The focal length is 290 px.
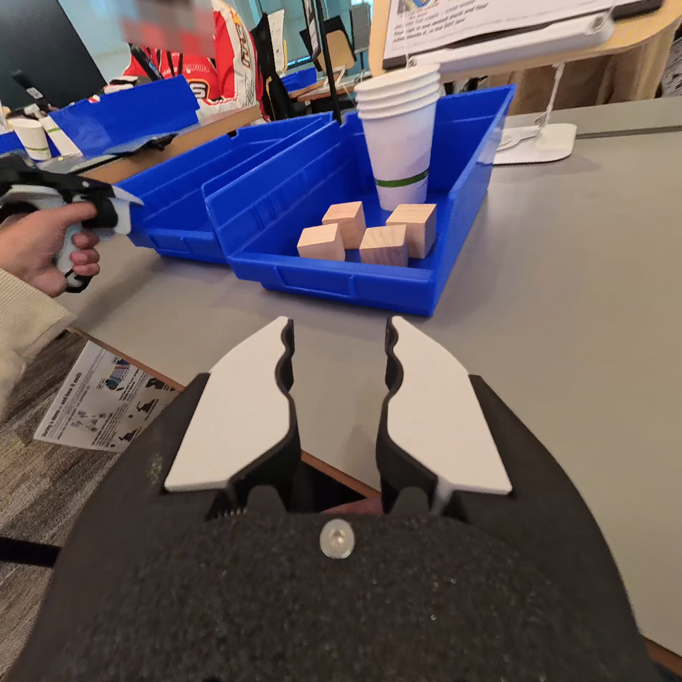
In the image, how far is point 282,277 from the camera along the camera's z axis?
0.261 meters

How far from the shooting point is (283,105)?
1.364m

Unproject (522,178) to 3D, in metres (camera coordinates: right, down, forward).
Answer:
(0.241, -0.216, 0.380)

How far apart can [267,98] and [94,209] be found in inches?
54.46

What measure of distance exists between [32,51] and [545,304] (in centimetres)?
449.4

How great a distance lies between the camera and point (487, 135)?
0.715 ft

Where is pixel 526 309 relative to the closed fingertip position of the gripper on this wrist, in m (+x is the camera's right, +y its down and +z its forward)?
(0.146, -0.015, 0.081)

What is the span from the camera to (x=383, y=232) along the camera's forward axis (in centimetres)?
27.2

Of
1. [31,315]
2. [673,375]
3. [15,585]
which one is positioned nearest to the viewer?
[673,375]

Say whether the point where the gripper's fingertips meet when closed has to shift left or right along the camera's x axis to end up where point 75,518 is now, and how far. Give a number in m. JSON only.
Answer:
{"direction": "left", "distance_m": 0.897}

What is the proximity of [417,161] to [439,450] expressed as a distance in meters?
0.364

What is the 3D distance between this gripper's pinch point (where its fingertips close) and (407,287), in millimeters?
83

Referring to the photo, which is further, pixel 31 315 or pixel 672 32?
pixel 672 32

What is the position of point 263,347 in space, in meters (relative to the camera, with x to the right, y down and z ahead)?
(-0.028, 0.002, 0.103)

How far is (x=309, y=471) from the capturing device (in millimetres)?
185

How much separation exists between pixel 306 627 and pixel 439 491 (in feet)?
0.118

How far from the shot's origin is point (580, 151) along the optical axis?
39.9 centimetres

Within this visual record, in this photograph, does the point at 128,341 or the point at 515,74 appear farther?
the point at 515,74

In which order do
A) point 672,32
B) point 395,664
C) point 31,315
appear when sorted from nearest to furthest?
point 395,664 → point 31,315 → point 672,32

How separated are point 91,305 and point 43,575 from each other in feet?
3.467

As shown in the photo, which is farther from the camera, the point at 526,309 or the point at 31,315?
the point at 31,315

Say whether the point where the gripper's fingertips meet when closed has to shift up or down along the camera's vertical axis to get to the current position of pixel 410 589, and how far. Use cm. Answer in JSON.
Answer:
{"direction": "down", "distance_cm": 4.7}

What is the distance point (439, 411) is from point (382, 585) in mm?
44

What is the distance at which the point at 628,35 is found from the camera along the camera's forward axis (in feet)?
0.946

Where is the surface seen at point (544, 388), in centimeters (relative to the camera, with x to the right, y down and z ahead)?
(12.6, 2.9, 17.8)

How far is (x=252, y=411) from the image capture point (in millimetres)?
78

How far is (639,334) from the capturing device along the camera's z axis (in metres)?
0.189
